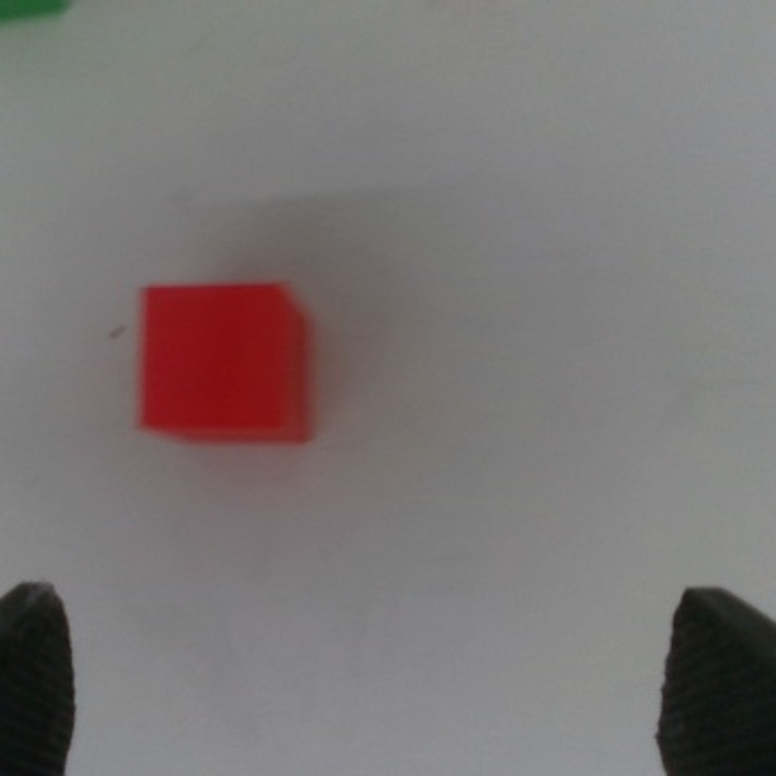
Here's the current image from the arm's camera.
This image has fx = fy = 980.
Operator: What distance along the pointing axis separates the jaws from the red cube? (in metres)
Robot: roughly 0.18 m
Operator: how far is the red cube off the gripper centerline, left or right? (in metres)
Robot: left by 0.03 m
